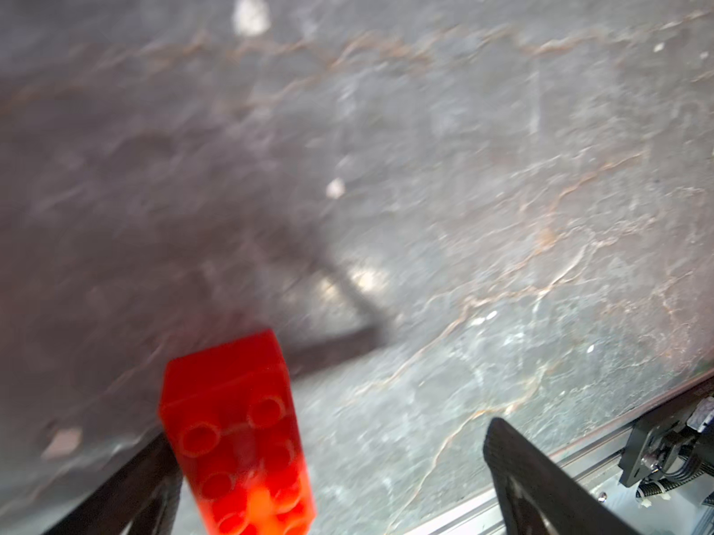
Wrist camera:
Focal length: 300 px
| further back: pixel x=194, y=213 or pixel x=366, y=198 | Pixel x=366, y=198. |
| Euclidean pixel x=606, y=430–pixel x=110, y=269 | 336 millimeters. |
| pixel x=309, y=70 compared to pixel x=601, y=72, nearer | Pixel x=309, y=70. |
